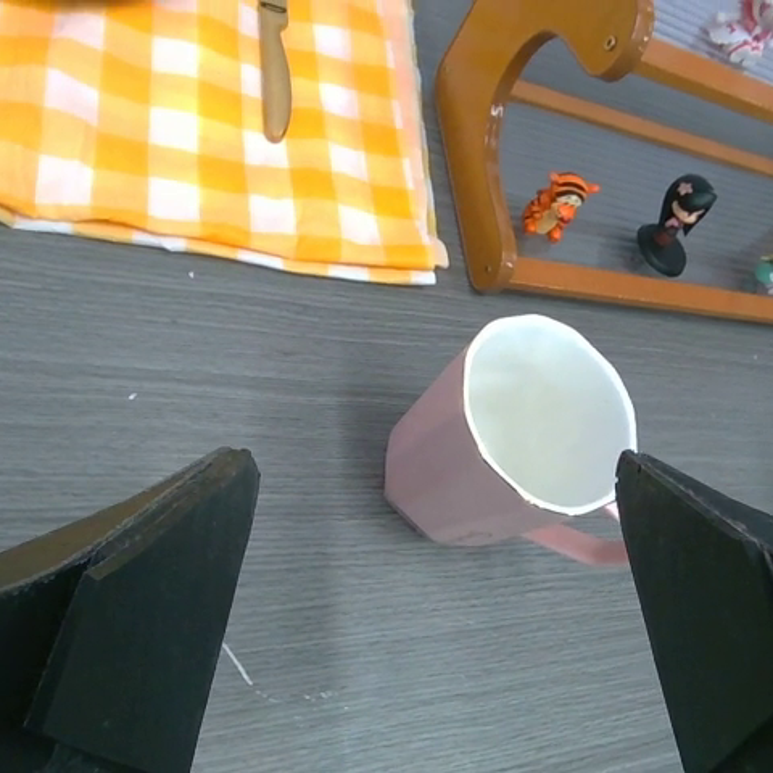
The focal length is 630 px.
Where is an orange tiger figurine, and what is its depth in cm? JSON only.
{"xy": [556, 202], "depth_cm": 38.7}
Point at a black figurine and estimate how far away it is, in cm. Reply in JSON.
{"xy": [690, 200], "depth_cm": 43.7}
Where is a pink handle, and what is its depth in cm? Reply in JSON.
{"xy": [596, 551], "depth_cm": 28.2}
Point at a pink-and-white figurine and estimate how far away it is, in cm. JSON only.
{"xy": [743, 33], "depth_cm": 33.1}
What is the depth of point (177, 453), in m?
0.283
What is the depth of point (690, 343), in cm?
48.0
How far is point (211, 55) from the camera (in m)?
0.372
